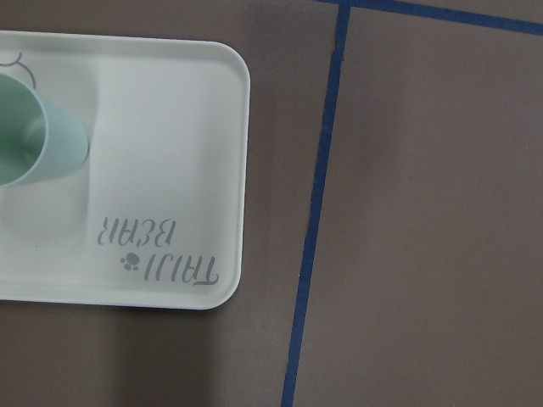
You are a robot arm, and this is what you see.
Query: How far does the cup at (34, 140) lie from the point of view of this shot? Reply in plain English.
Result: 33.4 centimeters, roughly.
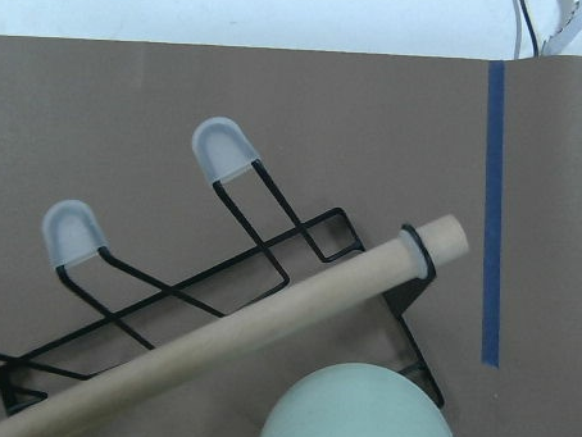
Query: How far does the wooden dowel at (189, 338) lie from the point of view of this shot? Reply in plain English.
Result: 18.4 centimeters, roughly.
